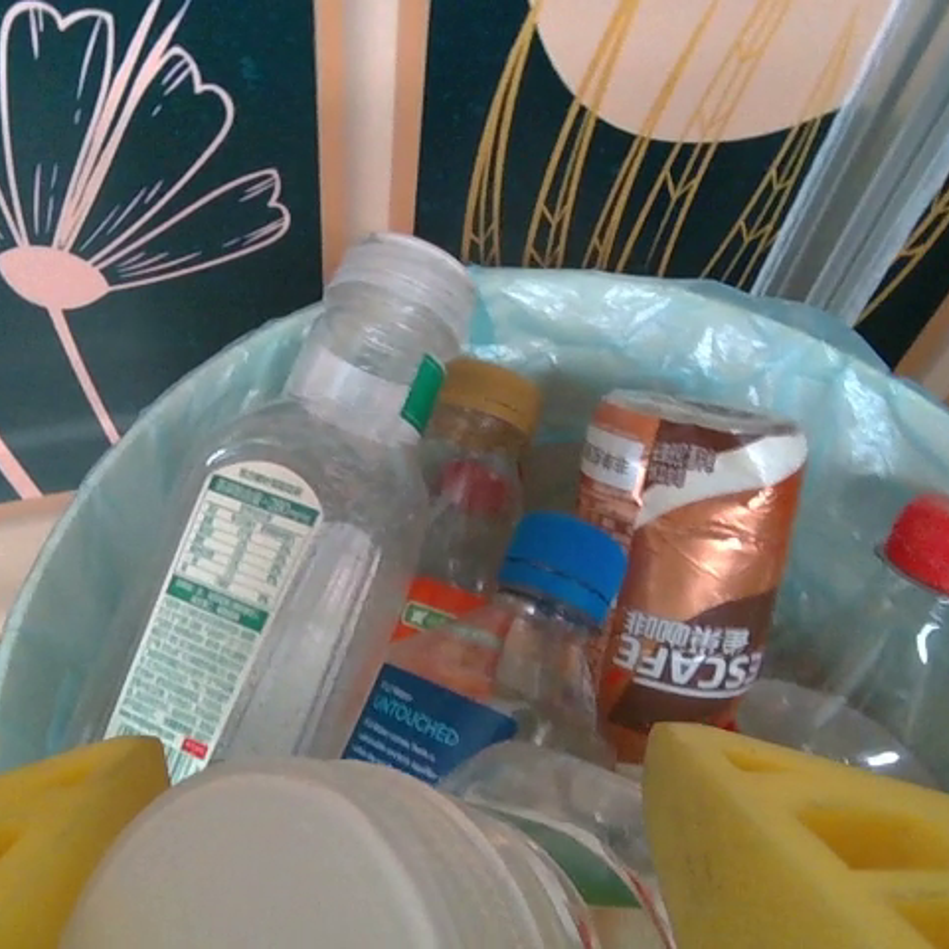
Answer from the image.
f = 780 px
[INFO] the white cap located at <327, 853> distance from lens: 6.3 cm.
